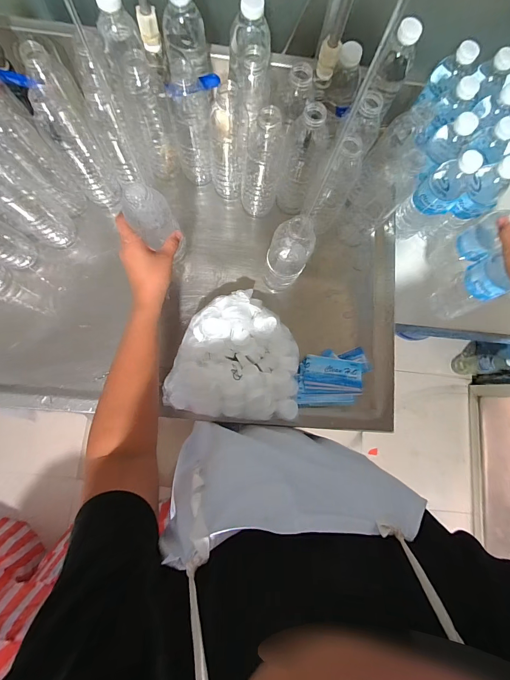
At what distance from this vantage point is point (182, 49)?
473 mm

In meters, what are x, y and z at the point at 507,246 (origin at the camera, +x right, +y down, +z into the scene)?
(0.330, -0.122, 0.417)

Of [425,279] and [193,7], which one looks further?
[425,279]

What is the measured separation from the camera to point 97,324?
1.928ft

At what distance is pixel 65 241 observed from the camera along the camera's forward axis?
56.7 centimetres

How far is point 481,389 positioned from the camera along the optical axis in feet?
4.655

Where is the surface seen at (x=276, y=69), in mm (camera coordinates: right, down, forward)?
(37, -480, 567)

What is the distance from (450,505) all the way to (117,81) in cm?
178.3

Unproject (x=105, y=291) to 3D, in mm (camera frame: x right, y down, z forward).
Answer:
(-281, -91, 600)

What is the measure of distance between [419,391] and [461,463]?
36.3 centimetres

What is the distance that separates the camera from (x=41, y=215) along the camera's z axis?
527mm

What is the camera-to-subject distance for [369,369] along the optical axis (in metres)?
0.581

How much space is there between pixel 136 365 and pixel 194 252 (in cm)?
26.6

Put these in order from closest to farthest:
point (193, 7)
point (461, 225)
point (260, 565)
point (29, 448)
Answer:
point (260, 565) → point (193, 7) → point (461, 225) → point (29, 448)

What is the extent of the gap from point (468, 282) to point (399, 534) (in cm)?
41.6

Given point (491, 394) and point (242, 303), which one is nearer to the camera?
point (242, 303)

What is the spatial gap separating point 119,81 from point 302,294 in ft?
1.435

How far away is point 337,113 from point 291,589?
60.4 centimetres

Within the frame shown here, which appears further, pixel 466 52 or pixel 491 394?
pixel 491 394

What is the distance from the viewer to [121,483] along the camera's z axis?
36.0 cm

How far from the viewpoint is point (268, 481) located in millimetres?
305

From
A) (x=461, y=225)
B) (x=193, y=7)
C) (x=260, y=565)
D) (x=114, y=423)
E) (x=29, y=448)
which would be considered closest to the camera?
(x=260, y=565)

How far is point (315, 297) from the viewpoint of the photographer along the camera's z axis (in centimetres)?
60.1
